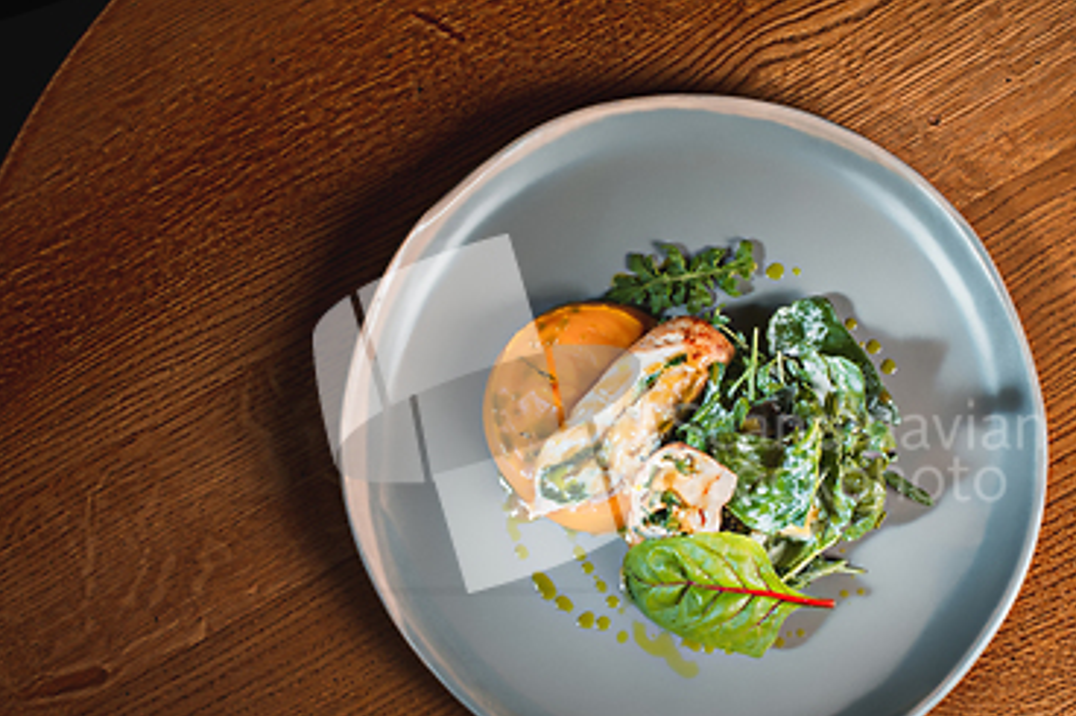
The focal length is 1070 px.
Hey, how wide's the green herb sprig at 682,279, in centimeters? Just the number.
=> 2.7
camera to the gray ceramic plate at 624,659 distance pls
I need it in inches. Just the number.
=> 16.2
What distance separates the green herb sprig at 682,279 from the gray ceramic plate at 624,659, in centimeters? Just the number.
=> 14.8
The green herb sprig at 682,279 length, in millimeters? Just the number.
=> 59
